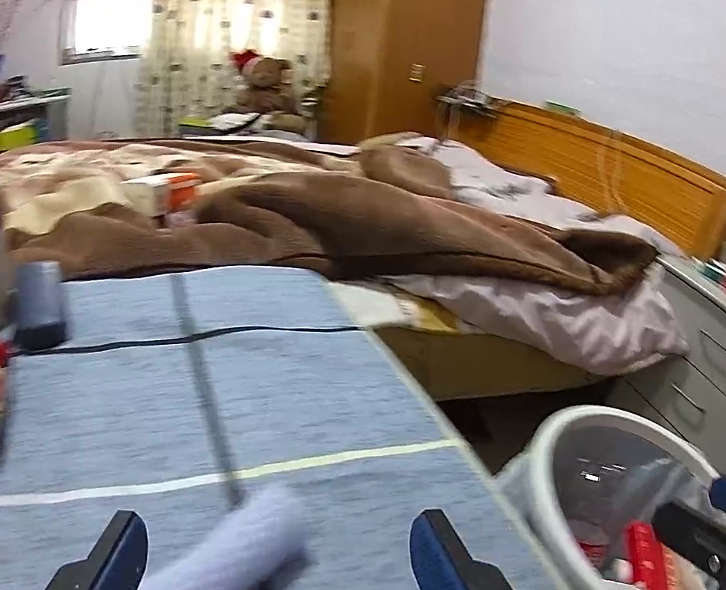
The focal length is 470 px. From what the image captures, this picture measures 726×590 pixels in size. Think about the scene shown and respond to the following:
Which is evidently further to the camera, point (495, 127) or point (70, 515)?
point (495, 127)

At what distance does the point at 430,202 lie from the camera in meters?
0.820

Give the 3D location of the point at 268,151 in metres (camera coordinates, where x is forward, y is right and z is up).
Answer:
(1.653, -0.322, 0.535)

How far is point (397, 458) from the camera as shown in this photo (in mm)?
283

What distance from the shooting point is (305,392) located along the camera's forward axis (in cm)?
32.9

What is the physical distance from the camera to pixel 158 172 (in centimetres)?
99.7

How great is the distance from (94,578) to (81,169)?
0.930 metres

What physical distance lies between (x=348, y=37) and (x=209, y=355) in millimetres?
2286

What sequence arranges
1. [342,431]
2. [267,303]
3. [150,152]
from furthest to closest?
[150,152]
[267,303]
[342,431]

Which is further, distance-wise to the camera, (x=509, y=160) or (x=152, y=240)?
(x=509, y=160)

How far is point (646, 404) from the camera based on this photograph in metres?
0.898

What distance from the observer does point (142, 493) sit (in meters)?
0.218

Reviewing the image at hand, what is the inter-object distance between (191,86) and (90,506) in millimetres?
2575

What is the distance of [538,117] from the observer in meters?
1.665

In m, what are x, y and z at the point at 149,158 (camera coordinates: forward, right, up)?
(1.225, -0.585, 0.420)

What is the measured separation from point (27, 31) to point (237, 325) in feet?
8.587

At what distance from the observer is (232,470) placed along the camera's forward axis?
24.9cm

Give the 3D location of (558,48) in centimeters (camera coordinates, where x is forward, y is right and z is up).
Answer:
(162.2, 82.3, 103.2)

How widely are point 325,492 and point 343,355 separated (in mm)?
149

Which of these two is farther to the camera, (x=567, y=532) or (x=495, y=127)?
(x=495, y=127)

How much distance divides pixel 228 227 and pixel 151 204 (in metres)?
0.180

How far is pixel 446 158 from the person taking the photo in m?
1.748

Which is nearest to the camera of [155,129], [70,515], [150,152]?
[70,515]
